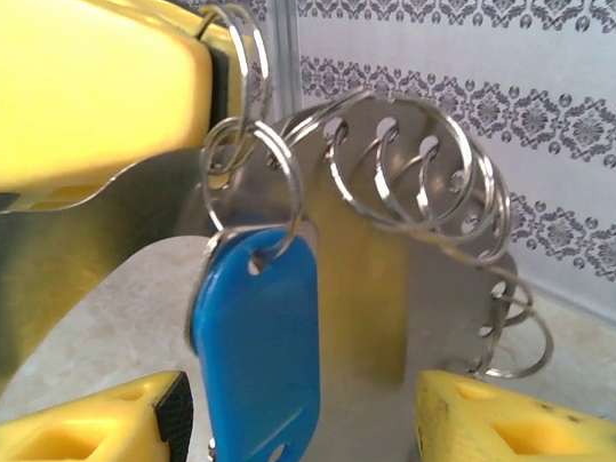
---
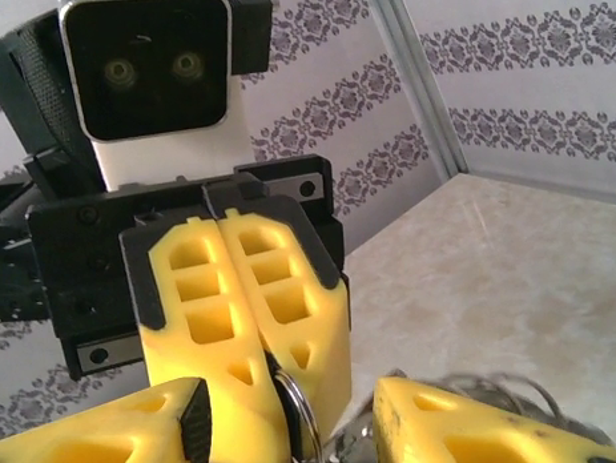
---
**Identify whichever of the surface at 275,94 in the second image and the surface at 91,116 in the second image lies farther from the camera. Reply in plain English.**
Of the surface at 275,94 in the second image and the surface at 91,116 in the second image, the one sitting further away is the surface at 275,94 in the second image.

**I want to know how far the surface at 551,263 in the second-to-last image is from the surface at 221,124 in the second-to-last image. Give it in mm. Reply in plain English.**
The distance from the surface at 551,263 in the second-to-last image to the surface at 221,124 in the second-to-last image is 613 millimeters.

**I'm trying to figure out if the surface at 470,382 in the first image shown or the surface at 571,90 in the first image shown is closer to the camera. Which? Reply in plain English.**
For the surface at 470,382 in the first image shown versus the surface at 571,90 in the first image shown, closer to the camera is the surface at 470,382 in the first image shown.

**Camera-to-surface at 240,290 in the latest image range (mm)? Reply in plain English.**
The surface at 240,290 in the latest image lies at roughly 129 millimeters from the camera.

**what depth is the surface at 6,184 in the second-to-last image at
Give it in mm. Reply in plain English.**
The distance from the camera to the surface at 6,184 in the second-to-last image is 67 millimeters.

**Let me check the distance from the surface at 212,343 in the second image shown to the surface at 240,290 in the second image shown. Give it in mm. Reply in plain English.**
As the crow flies, the surface at 212,343 in the second image shown to the surface at 240,290 in the second image shown is 17 millimeters.

